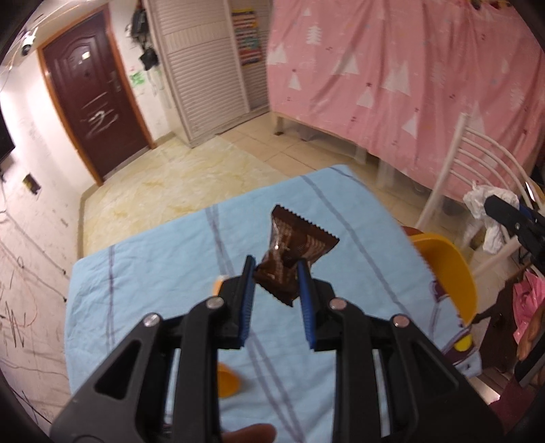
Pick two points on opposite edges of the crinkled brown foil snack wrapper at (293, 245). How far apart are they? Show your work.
True size ≈ 5.0 cm
Endpoints: (267, 291), (308, 221)
Size in pixels = √((308 − 267)² + (291 − 221)²) = 81 px
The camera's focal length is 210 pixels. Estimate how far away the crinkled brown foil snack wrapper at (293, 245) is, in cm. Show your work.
Depth = focal length × true size ÷ size in pixels = 210 × 5.0 ÷ 81 = 13.0 cm
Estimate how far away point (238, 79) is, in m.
1.897
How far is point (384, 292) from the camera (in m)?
0.213
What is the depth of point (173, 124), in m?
2.053
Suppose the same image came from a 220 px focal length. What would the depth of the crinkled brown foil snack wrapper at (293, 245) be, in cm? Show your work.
Depth = focal length × true size ÷ size in pixels = 220 × 5.0 ÷ 81 = 13.6 cm
